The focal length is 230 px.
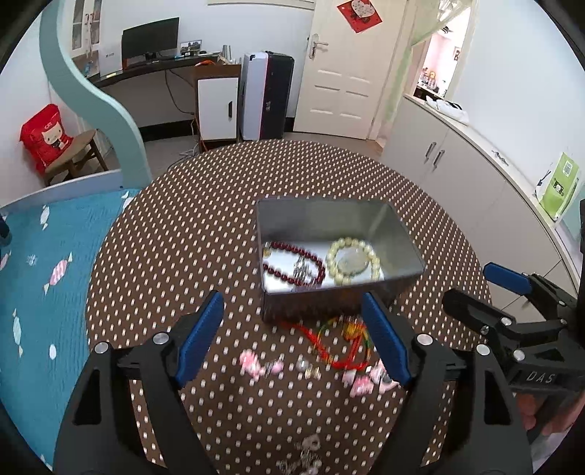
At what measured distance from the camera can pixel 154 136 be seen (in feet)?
5.783

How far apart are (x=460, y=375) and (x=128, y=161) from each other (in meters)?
0.848

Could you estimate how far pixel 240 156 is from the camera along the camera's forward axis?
0.371m

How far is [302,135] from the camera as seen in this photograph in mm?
2052

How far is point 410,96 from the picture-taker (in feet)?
3.173

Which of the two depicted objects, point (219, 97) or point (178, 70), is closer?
point (219, 97)

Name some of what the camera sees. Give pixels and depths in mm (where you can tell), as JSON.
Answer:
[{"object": "dark red bead bracelet", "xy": [292, 263]}, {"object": "red-green cord bracelet", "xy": [328, 343]}, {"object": "jade pendant", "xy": [352, 261], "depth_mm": 247}, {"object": "teal bed", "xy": [44, 263]}, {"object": "metal tin", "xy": [328, 297], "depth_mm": 169}]

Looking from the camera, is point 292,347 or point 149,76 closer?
point 292,347

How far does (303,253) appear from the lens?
248 millimetres

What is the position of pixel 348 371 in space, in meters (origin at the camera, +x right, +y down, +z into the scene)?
(0.049, 0.120, 0.168)

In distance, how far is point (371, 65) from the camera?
1.590 m

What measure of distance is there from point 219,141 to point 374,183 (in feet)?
4.753

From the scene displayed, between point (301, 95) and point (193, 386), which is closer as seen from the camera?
point (193, 386)

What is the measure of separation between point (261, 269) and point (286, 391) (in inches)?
4.30

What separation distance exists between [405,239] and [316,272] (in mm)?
99

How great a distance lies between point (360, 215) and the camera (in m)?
0.242

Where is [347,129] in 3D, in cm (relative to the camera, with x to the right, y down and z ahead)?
(58.3, -111.9, 214.6)

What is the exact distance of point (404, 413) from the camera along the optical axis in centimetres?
4.0
